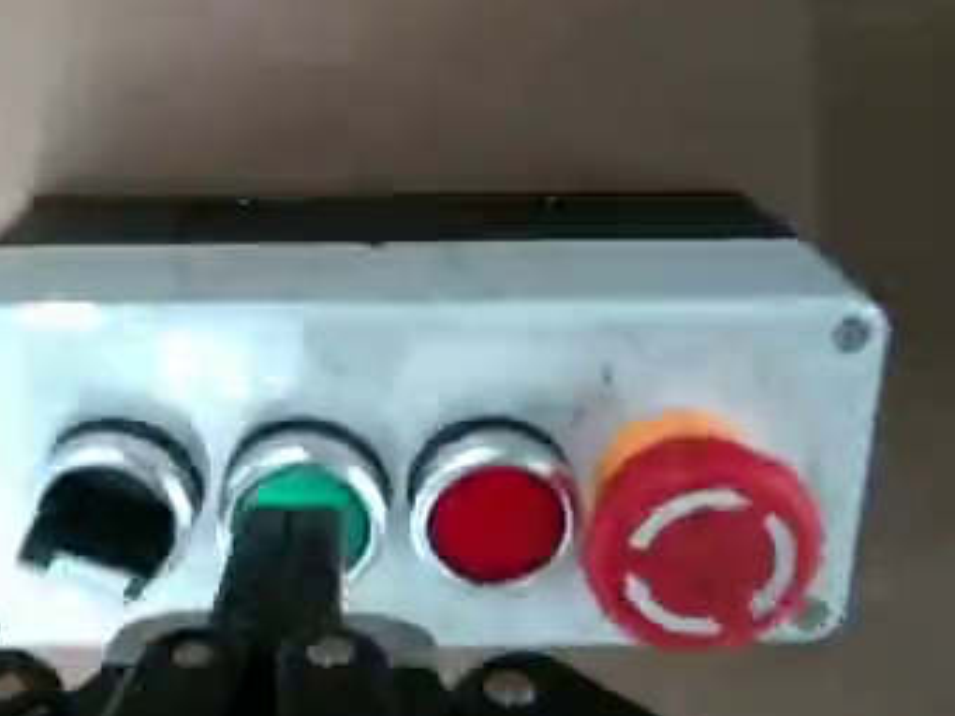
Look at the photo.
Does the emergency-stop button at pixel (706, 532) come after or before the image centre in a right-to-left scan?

before

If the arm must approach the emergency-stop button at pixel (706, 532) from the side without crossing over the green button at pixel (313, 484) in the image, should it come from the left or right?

right

